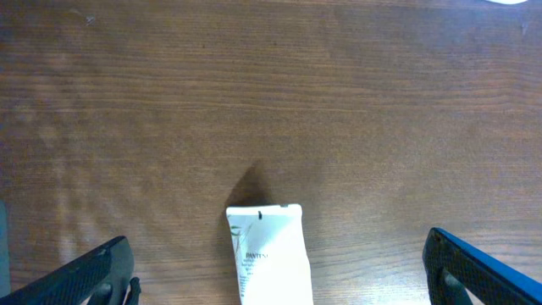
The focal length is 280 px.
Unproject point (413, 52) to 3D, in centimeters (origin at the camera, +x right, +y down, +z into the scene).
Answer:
(14.5, -10.2, 27.9)

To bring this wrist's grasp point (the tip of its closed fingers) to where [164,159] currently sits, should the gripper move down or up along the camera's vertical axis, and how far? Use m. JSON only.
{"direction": "up", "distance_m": 0.027}

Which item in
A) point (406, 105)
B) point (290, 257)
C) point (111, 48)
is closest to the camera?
point (290, 257)

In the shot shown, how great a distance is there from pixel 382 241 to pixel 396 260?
2.6 centimetres

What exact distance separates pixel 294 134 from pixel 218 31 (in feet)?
0.398

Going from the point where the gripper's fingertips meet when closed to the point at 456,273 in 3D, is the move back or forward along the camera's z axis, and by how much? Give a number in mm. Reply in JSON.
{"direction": "back", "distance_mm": 26}

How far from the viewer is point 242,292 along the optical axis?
234 millimetres

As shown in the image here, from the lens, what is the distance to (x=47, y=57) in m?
0.247

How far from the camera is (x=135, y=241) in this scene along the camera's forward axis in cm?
25.6

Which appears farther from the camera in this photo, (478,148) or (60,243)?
(478,148)

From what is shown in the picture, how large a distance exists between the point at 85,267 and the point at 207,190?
0.190 metres

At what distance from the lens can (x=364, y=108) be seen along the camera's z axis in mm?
275

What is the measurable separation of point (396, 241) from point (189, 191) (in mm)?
214

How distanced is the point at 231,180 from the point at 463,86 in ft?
0.847

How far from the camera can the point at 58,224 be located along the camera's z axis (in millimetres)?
250

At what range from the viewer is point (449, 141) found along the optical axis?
284 millimetres

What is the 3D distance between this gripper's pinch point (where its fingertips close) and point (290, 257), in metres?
0.148

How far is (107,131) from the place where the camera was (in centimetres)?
25.3

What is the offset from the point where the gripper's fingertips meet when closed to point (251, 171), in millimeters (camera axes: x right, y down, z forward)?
(-18, -16, 170)

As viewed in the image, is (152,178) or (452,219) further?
(452,219)

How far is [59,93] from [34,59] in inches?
1.45

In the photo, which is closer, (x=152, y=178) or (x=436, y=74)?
(x=152, y=178)

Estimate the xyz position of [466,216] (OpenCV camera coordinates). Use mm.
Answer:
(205, 67, 287)

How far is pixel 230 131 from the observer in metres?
0.263

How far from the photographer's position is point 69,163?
0.820ft

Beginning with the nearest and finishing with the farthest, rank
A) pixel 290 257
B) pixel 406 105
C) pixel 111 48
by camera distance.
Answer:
1. pixel 290 257
2. pixel 111 48
3. pixel 406 105

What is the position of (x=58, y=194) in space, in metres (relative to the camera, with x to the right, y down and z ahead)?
(-0.195, 0.038, 0.249)
